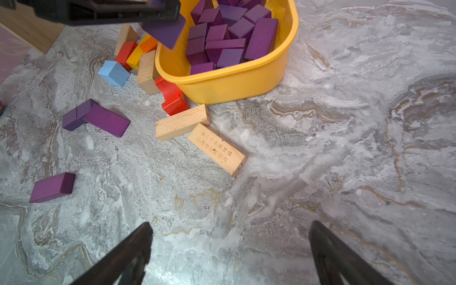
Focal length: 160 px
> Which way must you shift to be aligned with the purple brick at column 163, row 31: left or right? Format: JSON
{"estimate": "left"}
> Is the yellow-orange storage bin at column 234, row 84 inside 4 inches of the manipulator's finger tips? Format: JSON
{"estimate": false}
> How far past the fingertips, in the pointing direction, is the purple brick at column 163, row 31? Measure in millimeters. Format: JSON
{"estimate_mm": 104}
